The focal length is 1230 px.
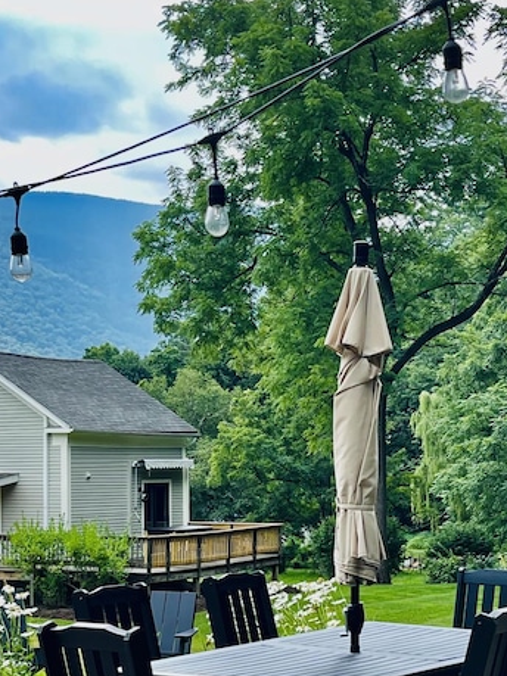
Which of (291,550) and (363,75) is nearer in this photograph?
(363,75)

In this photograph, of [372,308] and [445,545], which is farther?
[445,545]

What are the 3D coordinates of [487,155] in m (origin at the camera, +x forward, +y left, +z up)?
(18.92, -3.52, 2.75)

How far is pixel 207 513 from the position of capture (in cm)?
2823

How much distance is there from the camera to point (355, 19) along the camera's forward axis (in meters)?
18.5

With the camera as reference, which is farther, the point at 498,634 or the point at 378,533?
the point at 378,533

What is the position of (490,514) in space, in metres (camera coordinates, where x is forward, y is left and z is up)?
(18.90, -3.63, -2.71)

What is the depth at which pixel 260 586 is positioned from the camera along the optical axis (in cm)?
559

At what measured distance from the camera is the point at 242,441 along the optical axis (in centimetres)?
2486

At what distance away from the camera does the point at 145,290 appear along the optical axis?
69.2ft

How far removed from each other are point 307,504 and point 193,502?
14.2 feet

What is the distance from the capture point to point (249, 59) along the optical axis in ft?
63.2

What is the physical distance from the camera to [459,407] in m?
20.9

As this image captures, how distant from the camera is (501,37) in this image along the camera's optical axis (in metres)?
19.4

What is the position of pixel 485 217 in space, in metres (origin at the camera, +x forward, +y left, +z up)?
(19.75, -3.66, 1.90)

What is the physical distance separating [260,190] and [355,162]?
5.08 feet

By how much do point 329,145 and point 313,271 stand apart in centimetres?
190

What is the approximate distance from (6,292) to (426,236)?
46.2 m

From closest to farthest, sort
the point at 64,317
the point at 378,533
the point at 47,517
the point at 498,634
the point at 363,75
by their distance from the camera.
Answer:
the point at 498,634 < the point at 378,533 < the point at 363,75 < the point at 47,517 < the point at 64,317

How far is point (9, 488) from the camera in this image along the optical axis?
2303cm

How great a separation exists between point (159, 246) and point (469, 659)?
697 inches

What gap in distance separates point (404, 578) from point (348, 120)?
324 inches

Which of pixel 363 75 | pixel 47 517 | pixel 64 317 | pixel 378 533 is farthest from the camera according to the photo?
pixel 64 317
